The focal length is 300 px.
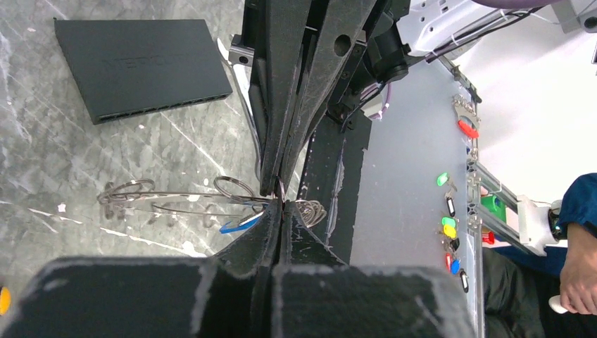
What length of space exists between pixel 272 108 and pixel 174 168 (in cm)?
24.6

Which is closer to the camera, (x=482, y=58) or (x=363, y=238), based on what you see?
(x=363, y=238)

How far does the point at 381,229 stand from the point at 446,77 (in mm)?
544

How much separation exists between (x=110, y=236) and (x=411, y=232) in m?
0.509

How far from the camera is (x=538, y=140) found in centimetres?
142.2

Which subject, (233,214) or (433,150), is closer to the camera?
(233,214)

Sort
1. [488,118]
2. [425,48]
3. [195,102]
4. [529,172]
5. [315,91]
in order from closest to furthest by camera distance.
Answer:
1. [315,91]
2. [195,102]
3. [425,48]
4. [488,118]
5. [529,172]

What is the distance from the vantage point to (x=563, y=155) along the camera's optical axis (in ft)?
4.861

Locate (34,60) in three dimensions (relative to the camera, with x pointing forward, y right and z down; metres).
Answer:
(0.292, -0.256, -0.108)

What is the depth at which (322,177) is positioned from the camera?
1.590 ft

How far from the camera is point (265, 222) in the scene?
0.358 ft

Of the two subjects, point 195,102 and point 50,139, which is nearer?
point 50,139

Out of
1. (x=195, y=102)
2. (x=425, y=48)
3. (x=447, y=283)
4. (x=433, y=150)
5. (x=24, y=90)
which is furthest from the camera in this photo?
(x=433, y=150)

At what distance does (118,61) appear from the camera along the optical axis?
317 mm

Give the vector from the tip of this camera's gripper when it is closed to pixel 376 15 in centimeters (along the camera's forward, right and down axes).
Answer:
(1.9, 5.0, -10.4)

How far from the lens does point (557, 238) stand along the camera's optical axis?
2.823 feet

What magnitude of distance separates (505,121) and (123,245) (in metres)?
1.536

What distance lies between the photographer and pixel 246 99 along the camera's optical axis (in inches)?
16.81

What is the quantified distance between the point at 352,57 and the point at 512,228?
0.944 meters

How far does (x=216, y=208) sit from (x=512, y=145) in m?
1.620

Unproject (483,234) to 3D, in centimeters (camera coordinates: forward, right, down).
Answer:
(87.1, 53.6, 18.3)

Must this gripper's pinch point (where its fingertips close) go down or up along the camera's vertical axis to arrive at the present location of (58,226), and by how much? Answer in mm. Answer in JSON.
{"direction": "down", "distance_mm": 34}

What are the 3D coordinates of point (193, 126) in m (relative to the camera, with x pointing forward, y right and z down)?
(0.376, -0.129, -0.055)

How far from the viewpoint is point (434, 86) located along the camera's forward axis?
79.1 cm

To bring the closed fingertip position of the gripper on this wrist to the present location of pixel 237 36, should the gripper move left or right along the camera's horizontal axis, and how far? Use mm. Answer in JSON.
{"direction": "left", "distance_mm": 32}

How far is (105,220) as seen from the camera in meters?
0.301

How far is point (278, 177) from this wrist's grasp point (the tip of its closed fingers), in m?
0.015
